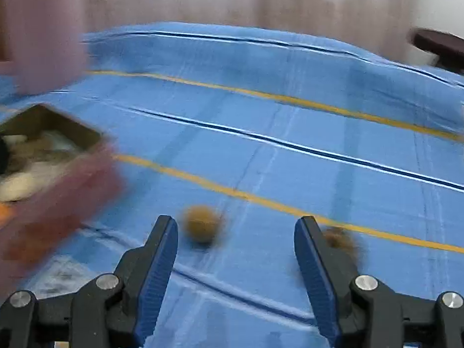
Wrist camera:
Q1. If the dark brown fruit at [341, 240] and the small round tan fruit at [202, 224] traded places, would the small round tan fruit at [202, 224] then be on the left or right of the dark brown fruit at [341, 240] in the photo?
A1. right

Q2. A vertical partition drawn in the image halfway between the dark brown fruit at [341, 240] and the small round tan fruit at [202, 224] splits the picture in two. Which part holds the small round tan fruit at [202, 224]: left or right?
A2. left

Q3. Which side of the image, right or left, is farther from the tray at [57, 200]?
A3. right

